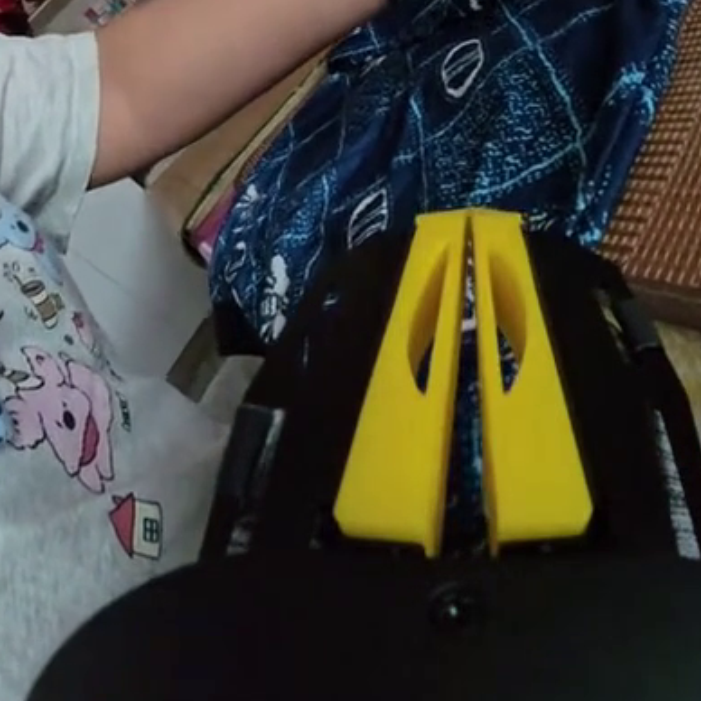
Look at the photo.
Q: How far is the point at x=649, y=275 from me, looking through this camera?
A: Depth: 22.5 centimetres.
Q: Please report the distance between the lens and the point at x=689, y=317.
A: Approximately 20.6 centimetres.
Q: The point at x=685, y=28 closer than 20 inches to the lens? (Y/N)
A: Y
